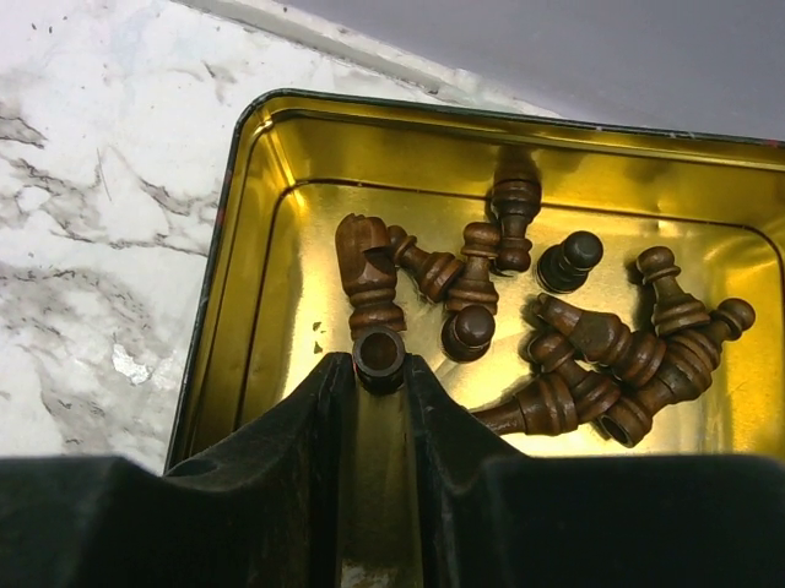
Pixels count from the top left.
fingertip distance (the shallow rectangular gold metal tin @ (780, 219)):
0.134 metres
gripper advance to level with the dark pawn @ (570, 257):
0.024 metres
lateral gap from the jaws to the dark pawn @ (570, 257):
0.055 metres right
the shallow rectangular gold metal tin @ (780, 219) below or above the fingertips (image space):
above
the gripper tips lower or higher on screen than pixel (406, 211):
lower
